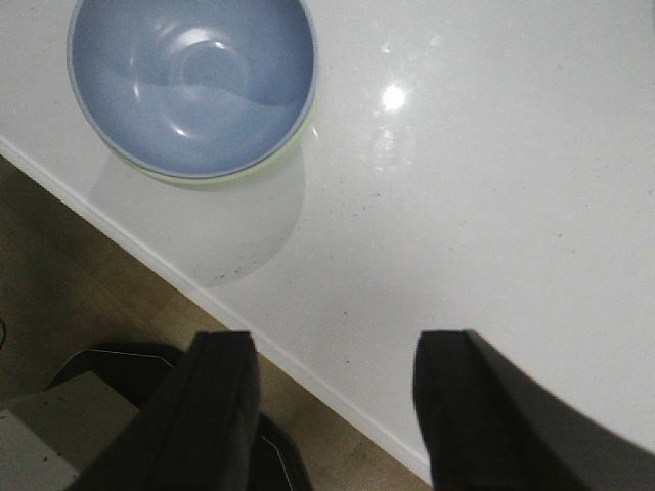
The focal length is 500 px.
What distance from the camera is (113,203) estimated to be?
33.1cm

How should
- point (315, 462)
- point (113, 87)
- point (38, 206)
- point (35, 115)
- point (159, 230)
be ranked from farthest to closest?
point (38, 206), point (315, 462), point (35, 115), point (159, 230), point (113, 87)

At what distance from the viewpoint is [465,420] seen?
0.09 metres

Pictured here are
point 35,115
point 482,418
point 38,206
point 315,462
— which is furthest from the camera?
point 38,206

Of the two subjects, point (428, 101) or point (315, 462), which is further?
point (315, 462)

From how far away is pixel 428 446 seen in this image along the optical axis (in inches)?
3.99

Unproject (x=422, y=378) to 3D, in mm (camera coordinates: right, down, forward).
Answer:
(21, 30, 106)

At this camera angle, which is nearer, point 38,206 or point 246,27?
point 246,27

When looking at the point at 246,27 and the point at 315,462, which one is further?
the point at 315,462

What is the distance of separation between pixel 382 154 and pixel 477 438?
275mm

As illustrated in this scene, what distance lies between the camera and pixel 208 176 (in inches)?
10.85

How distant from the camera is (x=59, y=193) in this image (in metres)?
0.33

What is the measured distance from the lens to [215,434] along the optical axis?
80 mm

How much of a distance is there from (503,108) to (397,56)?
0.08 m

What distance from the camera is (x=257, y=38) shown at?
1.076 feet

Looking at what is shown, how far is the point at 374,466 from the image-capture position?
1.01 m

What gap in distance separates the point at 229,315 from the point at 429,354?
225 millimetres

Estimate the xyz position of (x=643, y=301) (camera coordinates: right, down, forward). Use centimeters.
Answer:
(19.7, 4.2, 31.4)

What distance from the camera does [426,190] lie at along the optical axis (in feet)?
1.10

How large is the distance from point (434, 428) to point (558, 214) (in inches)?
10.75

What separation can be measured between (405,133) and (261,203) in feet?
0.36

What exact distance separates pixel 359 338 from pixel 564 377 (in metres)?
0.12

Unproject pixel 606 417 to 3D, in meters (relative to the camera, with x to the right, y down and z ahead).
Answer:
(0.163, 0.106, 0.294)
